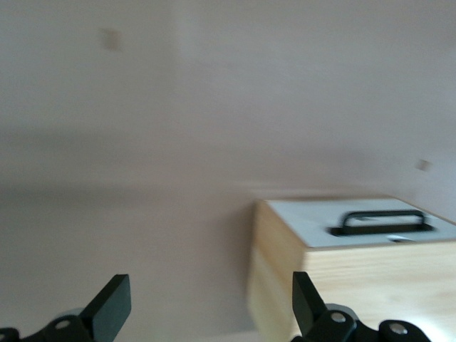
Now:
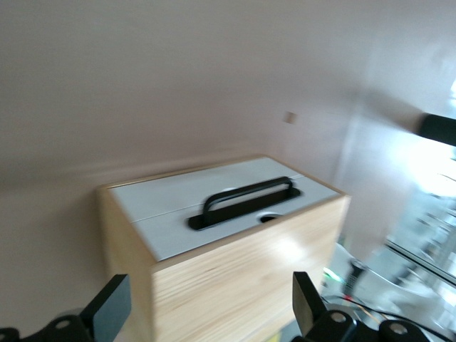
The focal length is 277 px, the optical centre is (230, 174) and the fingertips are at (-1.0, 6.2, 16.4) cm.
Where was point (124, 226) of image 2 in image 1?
[278, 225]
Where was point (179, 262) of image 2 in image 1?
[324, 251]
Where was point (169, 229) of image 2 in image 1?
[314, 231]
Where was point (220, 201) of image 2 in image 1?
[355, 219]
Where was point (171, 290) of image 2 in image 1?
[315, 272]
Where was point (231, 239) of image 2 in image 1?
[365, 246]
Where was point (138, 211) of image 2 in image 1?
[289, 217]
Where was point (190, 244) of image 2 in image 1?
[331, 243]
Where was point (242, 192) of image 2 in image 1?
[375, 214]
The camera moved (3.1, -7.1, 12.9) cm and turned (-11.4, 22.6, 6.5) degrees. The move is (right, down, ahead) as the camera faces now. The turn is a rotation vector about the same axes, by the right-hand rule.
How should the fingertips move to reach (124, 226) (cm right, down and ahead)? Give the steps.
Match in image 1: (278, 225)
Lens distortion: small
Corrected for the turn = (278, 225) rotated by (11.4, -22.6, -6.5) degrees = (170, 169)
Shift in y = 169 - 226 = -57 px
Pixels from centre = 169 - 174 = -5 px
Depth = (focal length × move down - pixels from centre × move ahead) / shift = (277 × (-7.1) - (-5) × 12.9) / (-57) = (-1966.7 - (-64.5)) / (-57) = -1902.2 / (-57) = 33.4 cm
Right of the camera = (x - centre x) × depth / focal length = (124 - 230) × 33.4 / 277 = -12.8 cm
Down from the camera = (y - centre y) × depth / focal length = (226 - 174) × 33.4 / 277 = 6.3 cm
Offset = (right, down, depth) - fingertips = (-12.8, 6.3, 33.4) - (-1.0, 6.2, 16.4) = (-11.8, 0.1, 17.0) cm
Between the fingers? no
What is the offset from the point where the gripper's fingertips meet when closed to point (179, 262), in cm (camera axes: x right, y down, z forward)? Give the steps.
Match in image 1: (324, 251)
Lens distortion: small
Corrected for the turn = (324, 251) rotated by (11.4, -22.6, -6.5) degrees = (214, 187)
Shift in y = 187 - 262 = -75 px
Pixels from centre = 187 - 174 = 13 px
Depth = (focal length × move down - pixels from centre × move ahead) / shift = (277 × (-7.1) - 13 × 12.9) / (-75) = (-1966.7 - 167.7) / (-75) = -2134.4 / (-75) = 28.5 cm
Right of the camera = (x - centre x) × depth / focal length = (179 - 230) × 28.5 / 277 = -5.2 cm
Down from the camera = (y - centre y) × depth / focal length = (262 - 174) × 28.5 / 277 = 9.1 cm
Offset = (right, down, depth) - fingertips = (-5.2, 9.1, 28.5) - (-1.0, 6.2, 16.4) = (-4.2, 2.9, 12.1) cm
Between the fingers? no
